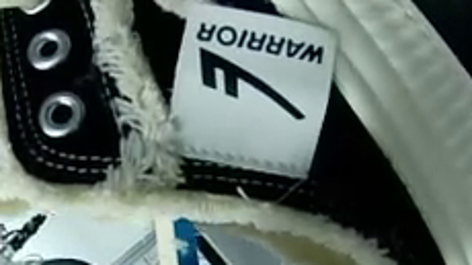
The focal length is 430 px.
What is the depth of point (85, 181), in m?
0.093
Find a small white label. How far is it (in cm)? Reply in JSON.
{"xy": [251, 91], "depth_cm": 9.3}
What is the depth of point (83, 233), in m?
3.098
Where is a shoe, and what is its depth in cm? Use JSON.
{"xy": [202, 54], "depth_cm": 9.4}
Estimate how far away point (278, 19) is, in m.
0.092
